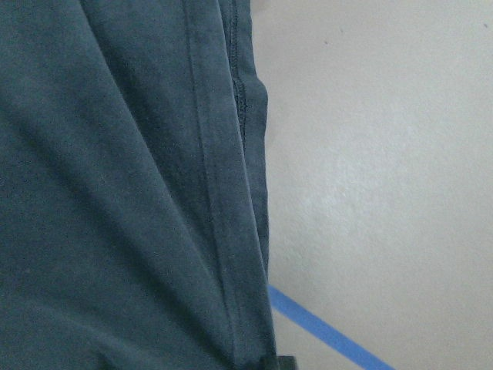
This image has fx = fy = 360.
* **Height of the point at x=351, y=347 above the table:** 0 mm
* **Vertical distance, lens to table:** 201 mm
